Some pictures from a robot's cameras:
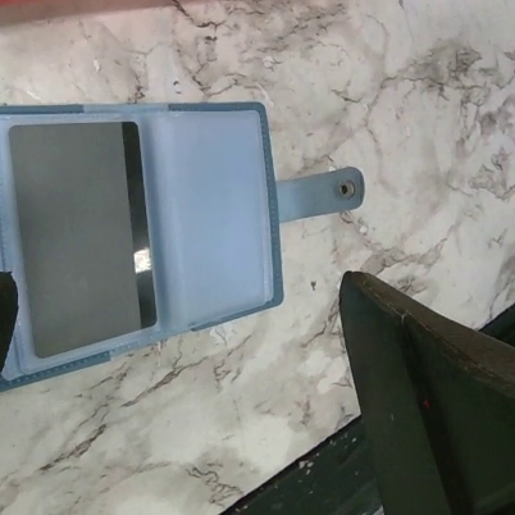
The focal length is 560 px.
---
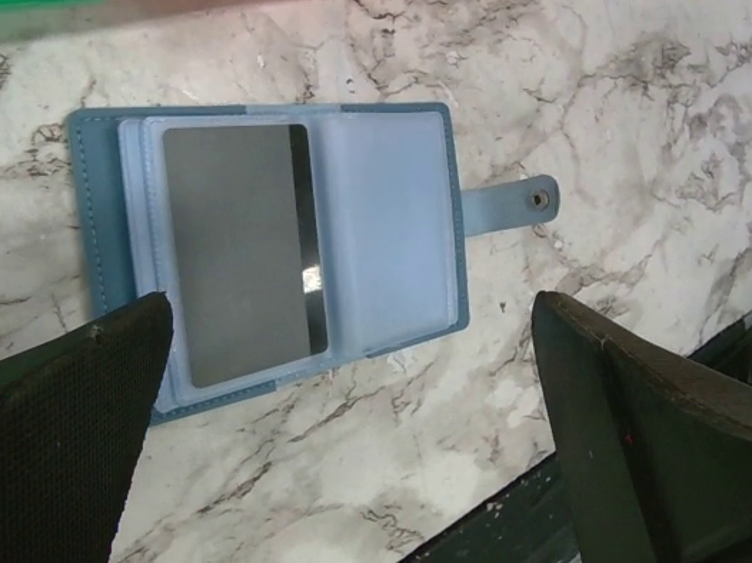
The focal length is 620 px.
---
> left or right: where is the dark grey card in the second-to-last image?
left
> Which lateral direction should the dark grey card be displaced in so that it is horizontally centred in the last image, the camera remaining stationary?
right
